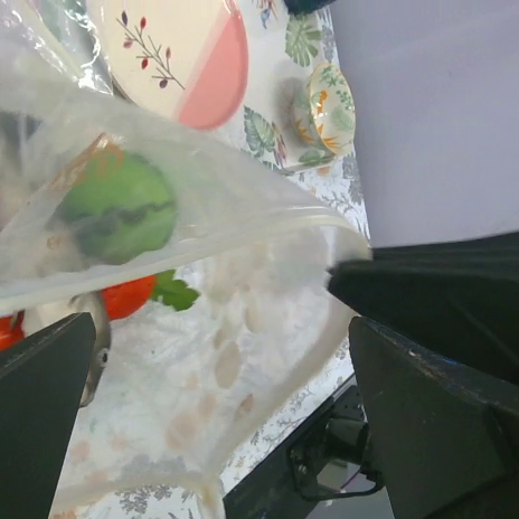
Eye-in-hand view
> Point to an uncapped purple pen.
No uncapped purple pen in view, so I can't say.
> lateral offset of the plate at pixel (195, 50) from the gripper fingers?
It comes to 3.3cm left.
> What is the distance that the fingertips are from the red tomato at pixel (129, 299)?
14.5cm, roughly.
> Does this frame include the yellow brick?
no
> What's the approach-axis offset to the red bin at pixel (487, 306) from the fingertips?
I can't see the red bin here.
